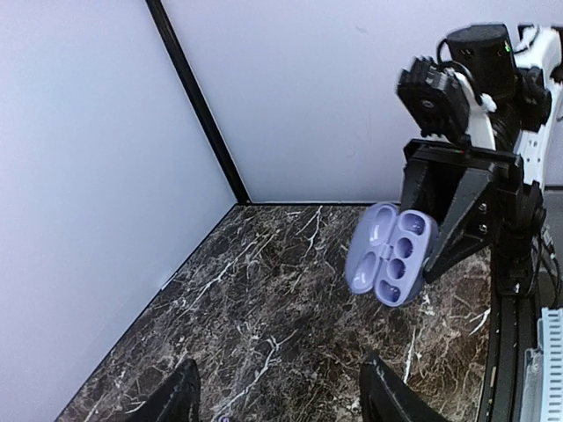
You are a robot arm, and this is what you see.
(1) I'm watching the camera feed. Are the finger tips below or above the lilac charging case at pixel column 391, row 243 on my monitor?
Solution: below
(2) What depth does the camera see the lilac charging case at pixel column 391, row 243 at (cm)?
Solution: 18.5 cm
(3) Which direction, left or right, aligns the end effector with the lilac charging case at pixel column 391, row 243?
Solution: right
